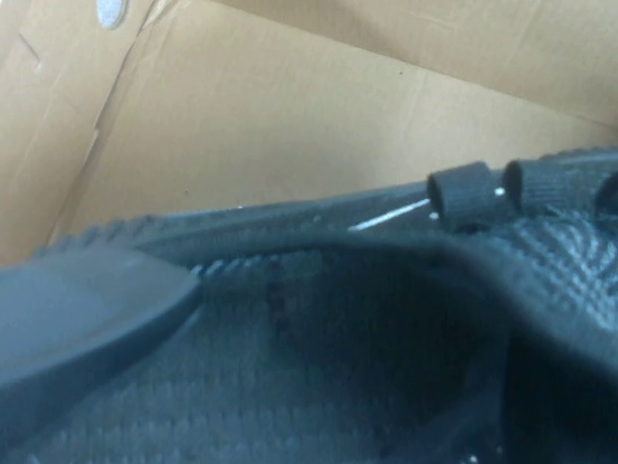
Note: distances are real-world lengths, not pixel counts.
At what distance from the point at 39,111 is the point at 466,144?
0.198 meters

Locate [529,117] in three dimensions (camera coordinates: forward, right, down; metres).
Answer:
(0.335, 0.108, -0.056)

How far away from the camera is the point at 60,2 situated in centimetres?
27.7

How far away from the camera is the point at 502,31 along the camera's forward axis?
290mm

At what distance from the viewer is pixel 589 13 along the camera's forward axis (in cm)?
25.9

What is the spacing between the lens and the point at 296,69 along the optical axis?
34.7 cm

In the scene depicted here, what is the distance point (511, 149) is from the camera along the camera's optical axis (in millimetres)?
332

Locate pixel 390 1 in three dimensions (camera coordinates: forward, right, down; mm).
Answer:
(299, 36, -101)

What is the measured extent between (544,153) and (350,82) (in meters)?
0.102

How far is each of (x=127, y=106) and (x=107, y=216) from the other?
58mm

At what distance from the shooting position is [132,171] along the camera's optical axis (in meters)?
0.342

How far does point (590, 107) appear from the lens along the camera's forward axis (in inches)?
12.73

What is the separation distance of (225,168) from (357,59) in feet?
0.286

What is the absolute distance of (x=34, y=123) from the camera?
28.9 cm

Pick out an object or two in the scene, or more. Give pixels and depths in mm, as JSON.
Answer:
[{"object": "box wall", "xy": [294, 114], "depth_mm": 343}]

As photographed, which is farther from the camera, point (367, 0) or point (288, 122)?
point (288, 122)

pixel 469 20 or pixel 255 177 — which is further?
pixel 255 177

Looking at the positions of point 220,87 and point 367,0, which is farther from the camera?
point 220,87
